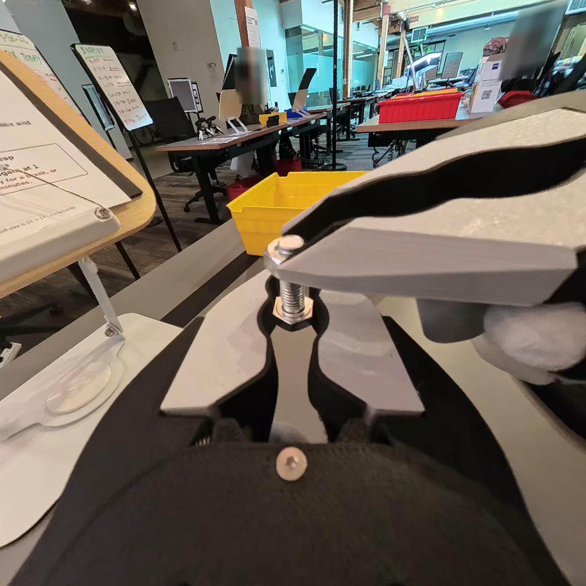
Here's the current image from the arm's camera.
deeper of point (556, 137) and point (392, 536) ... Point (556, 137)
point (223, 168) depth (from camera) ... 460.5 cm
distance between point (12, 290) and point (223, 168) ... 510.9 cm
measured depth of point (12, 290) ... 18.6 cm
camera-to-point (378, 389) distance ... 6.7 cm
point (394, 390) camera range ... 6.7 cm
